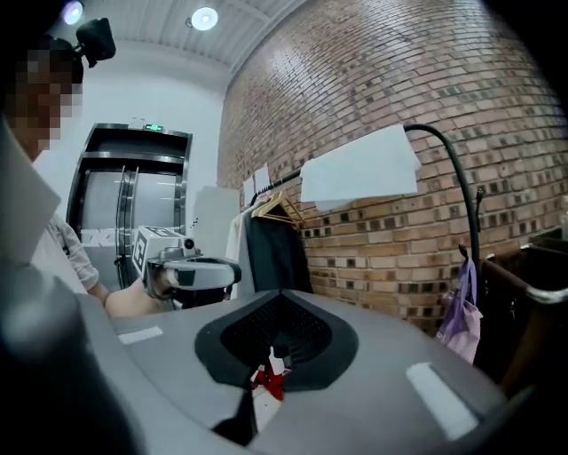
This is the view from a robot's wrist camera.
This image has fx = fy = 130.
- lens-to-cloth at column 360, row 169 distance (cm): 40.3
- viewer distance to pixel column 169, row 151 (cm): 173.1
- pixel column 323, row 282 rearward offset from pixel column 350, row 270 (cm): 11.5
- pixel column 383, row 197 distance to camera (cm): 52.4
- pixel column 251, row 185 z distance from camera (cm): 132.5
- depth margin pixel column 324, row 107 over pixel column 272, row 231 (cm): 10.6
